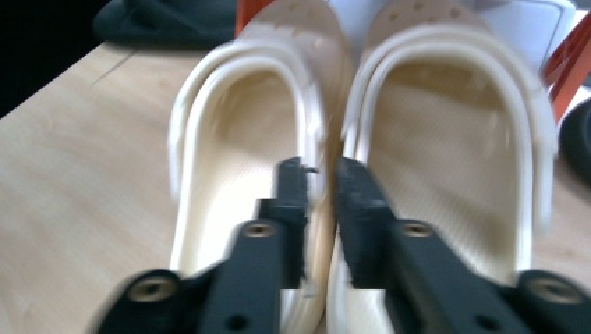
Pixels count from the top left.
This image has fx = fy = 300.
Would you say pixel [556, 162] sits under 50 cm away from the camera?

yep

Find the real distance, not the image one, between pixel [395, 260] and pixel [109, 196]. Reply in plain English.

The distance is about 27.5 cm.

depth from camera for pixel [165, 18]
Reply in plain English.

About 37.7 cm.

